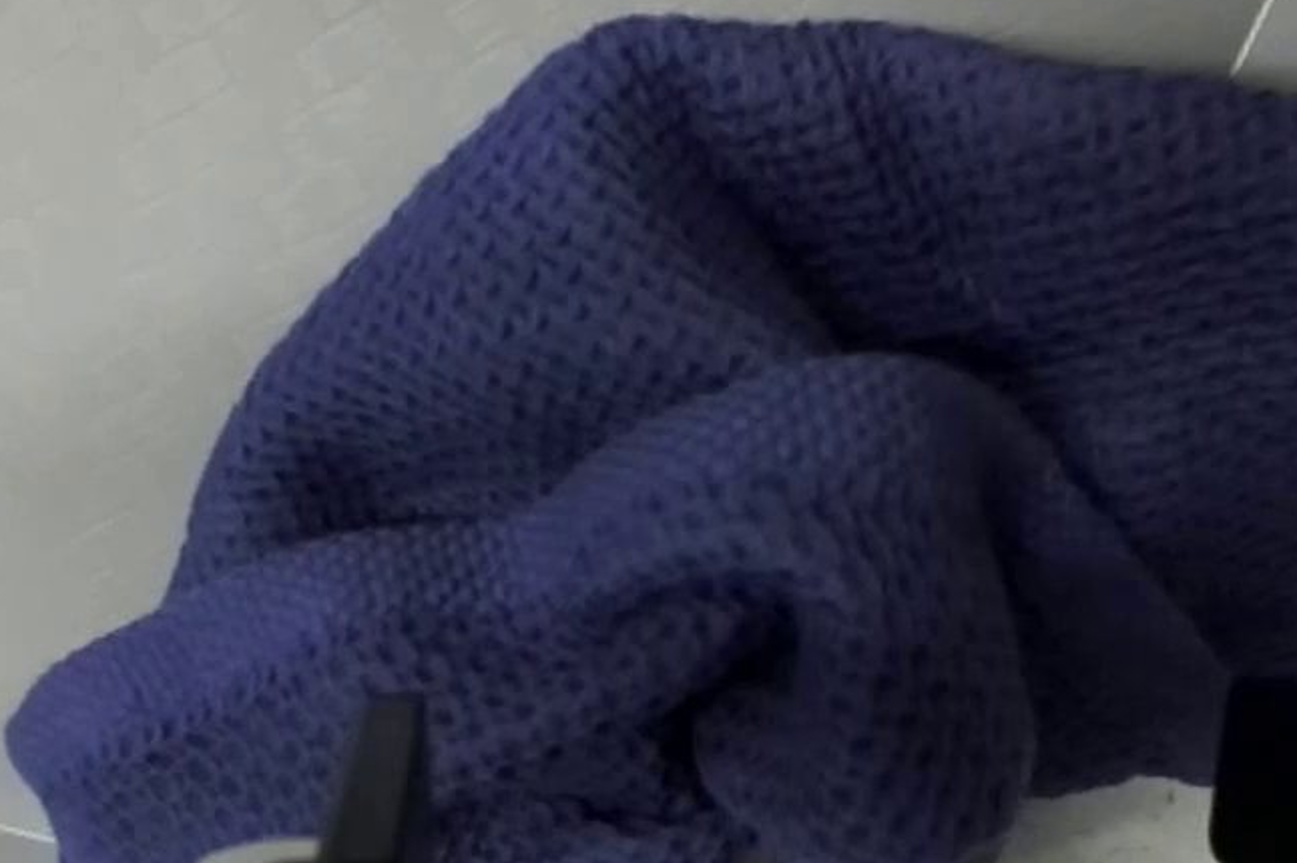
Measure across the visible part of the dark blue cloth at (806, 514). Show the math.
Physical size ~ 12.1 cm
Edge pixels: (751, 846), (888, 25)
Size in the image = sqrt((888 - 751)**2 + (846 - 25)**2) = 832 px
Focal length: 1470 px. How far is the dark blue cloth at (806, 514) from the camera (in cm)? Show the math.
Distance from the camera = focal length * physical size / size in the image = 1470 * 12.1 / 832 = 21.4 cm
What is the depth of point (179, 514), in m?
0.259
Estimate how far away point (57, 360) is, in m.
0.246
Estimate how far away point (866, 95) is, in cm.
20.7
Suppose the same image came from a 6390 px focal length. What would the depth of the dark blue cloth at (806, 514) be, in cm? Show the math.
Distance from the camera = focal length * physical size / size in the image = 6390 * 12.1 / 832 = 92.9 cm
